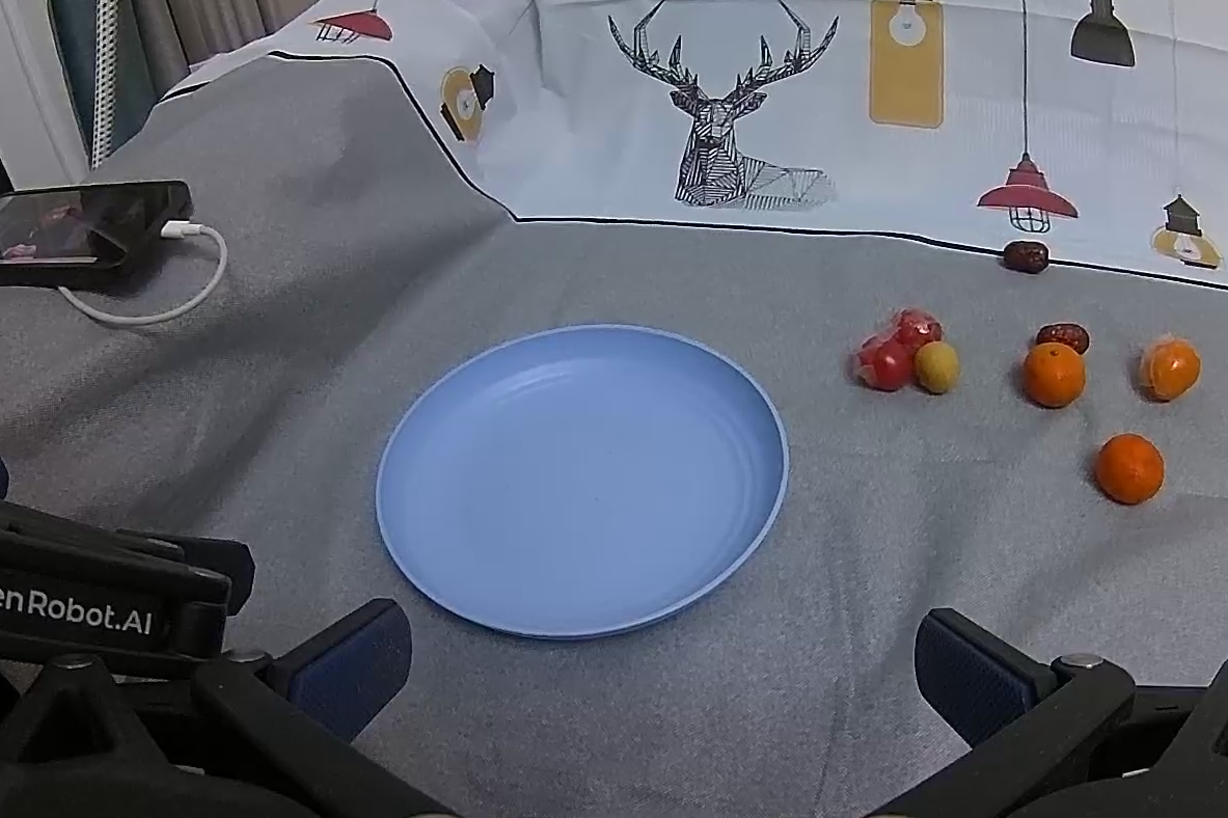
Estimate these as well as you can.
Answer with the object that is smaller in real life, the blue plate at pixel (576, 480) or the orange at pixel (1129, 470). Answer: The orange.
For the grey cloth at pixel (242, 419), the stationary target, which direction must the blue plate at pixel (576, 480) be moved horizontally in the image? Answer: Left.
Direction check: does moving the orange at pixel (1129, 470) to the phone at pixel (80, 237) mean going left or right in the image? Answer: Left.
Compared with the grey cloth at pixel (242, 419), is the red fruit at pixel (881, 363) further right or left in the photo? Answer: Right.
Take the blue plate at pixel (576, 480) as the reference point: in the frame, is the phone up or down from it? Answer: Up.
